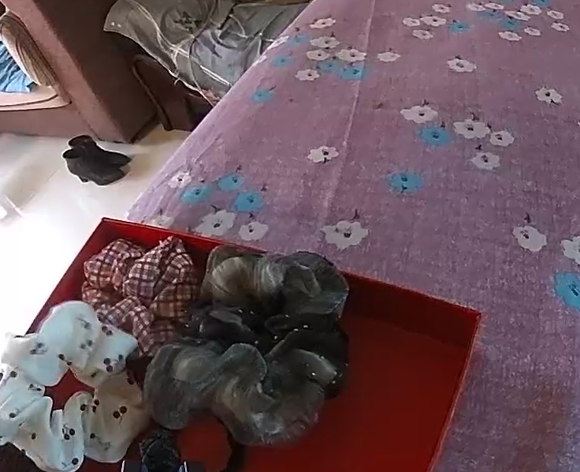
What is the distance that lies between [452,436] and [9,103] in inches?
92.37

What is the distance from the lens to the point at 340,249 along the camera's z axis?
0.966ft

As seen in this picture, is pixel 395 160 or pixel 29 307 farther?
pixel 29 307

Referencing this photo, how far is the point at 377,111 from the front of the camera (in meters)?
0.37

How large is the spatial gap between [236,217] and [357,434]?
171 millimetres

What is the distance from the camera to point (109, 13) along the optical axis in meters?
1.51

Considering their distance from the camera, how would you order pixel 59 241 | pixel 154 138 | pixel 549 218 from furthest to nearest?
pixel 154 138
pixel 59 241
pixel 549 218

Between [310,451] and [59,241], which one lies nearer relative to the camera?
[310,451]

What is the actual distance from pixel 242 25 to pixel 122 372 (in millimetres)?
1348

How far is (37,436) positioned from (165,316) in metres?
0.09

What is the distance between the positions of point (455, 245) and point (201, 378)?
0.556 ft

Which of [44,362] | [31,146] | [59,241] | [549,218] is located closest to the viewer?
[44,362]

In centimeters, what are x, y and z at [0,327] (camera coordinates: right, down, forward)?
(-99.5, 29.2, 143.9)

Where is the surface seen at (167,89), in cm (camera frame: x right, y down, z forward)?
(-41.7, -55.2, 170.2)

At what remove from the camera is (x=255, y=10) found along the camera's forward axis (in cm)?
141.9

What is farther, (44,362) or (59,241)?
(59,241)

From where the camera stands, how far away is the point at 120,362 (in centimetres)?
22.3

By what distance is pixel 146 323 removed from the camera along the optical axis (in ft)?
0.78

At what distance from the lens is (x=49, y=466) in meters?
0.19

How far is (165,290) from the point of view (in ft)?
0.84

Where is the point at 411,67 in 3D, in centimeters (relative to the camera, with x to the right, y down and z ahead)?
(11.4, -15.1, 40.7)

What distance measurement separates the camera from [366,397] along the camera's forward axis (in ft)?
0.74

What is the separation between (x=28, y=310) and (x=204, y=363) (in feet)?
4.98
